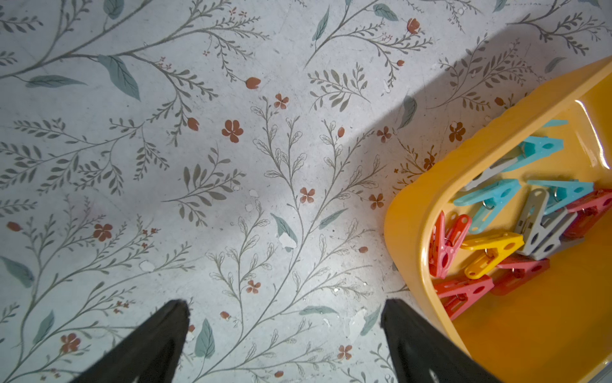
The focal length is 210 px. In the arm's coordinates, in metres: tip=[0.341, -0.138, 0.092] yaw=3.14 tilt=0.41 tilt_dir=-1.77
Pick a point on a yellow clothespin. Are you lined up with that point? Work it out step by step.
Yellow clothespin: at (498, 245)
Spot straight below the gripper: (286, 245)
Gap right in the picture ≈ 0.180 m
Gap up in the picture ≈ -0.002 m
Picture right, in the arm's axes = (cos(yaw), sin(yaw)) = (cos(3.14), sin(3.14)) = (-1.000, 0.002)
Picture up, in the arm's axes = (-sin(yaw), cos(yaw)) = (-0.002, -1.000)
Move = gap right × picture right + gap up × picture up = 0.180 × (-1.000, 0.002) + (-0.002) × (-0.002, -1.000) = (-0.180, 0.002) m
Target = tip + move = (0.341, -0.138) + (-0.180, 0.002) = (0.161, -0.136) m
Length of the move = √((-0.180)² + 0.002²) = 0.180 m
Lined up (within 0.02 m)? 0.180 ≥ 0.02, so no
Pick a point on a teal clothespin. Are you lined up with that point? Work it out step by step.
Teal clothespin: at (498, 193)
Spot straight below the gripper: (286, 245)
Gap right in the picture ≈ 0.181 m
Gap up in the picture ≈ 0.039 m
Picture right, in the arm's axes = (cos(yaw), sin(yaw)) = (cos(3.14), sin(3.14)) = (-1.000, 0.002)
Picture up, in the arm's axes = (-sin(yaw), cos(yaw)) = (-0.002, -1.000)
Move = gap right × picture right + gap up × picture up = 0.181 × (-1.000, 0.002) + 0.039 × (-0.002, -1.000) = (-0.181, -0.039) m
Target = tip + move = (0.341, -0.138) + (-0.181, -0.039) = (0.160, -0.177) m
Length of the move = √((-0.181)² + (-0.039)²) = 0.185 m
Lined up (within 0.02 m)? 0.185 ≥ 0.02, so no
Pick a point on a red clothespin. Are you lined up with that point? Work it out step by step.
Red clothespin: at (466, 290)
Spot straight below the gripper: (286, 245)
Gap right in the picture ≈ 0.154 m
Gap up in the picture ≈ -0.038 m
Picture right, in the arm's axes = (cos(yaw), sin(yaw)) = (cos(3.14), sin(3.14)) = (-1.000, 0.002)
Picture up, in the arm's axes = (-sin(yaw), cos(yaw)) = (-0.002, -1.000)
Move = gap right × picture right + gap up × picture up = 0.154 × (-1.000, 0.002) + (-0.038) × (-0.002, -1.000) = (-0.154, 0.038) m
Target = tip + move = (0.341, -0.138) + (-0.154, 0.038) = (0.187, -0.100) m
Length of the move = √((-0.154)² + 0.038²) = 0.159 m
Lined up (within 0.02 m)? 0.159 ≥ 0.02, so no
